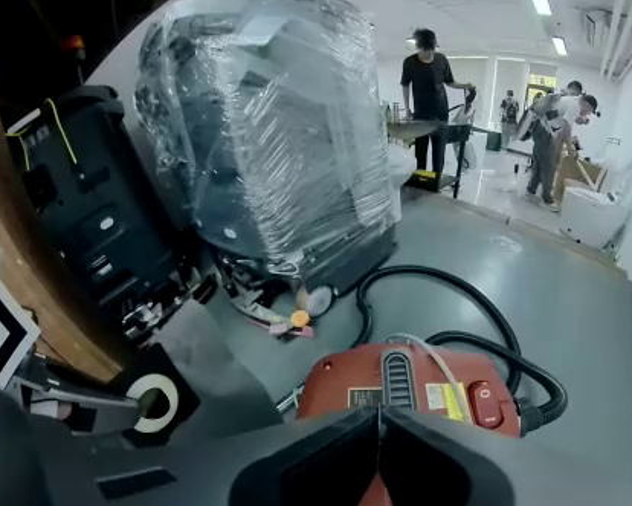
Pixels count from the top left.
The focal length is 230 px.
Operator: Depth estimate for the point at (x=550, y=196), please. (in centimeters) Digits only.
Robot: 191.7
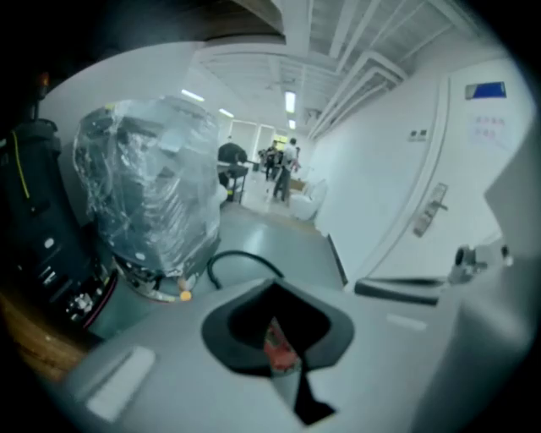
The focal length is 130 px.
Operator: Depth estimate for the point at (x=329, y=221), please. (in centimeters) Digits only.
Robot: 196.1
